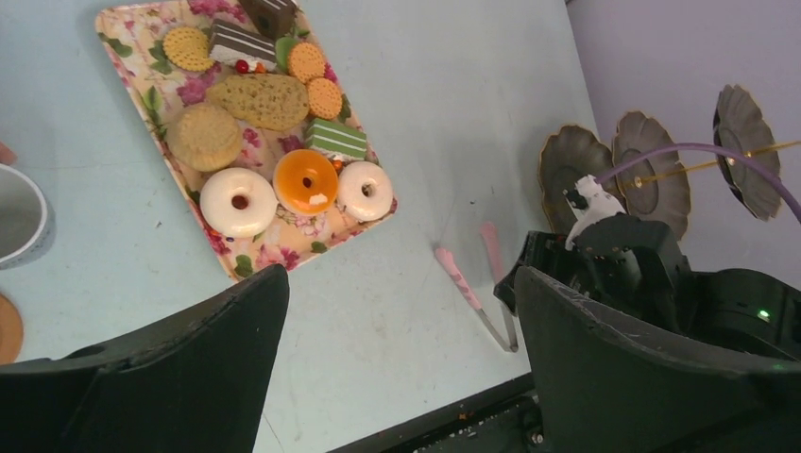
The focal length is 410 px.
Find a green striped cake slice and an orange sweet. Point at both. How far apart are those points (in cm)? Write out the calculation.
Green striped cake slice: pixel (334, 139), depth ≈ 45.2 cm
Orange sweet: pixel (304, 176), depth ≈ 42.6 cm
Offset across the image ≈ 5.3 cm
Depth offset = 45.2 - 42.6 = 2.6 cm
Total distance = sqrt(offset across the image^2 + depth offset^2) = sqrt(5.3^2 + 2.6^2) = 5.9 cm
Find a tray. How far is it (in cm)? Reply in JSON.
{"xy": [165, 89], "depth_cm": 39.7}
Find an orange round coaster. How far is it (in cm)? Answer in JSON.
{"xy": [9, 315], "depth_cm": 30.7}
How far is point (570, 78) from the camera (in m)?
0.786
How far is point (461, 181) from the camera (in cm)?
58.1
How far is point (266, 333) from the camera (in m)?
0.128
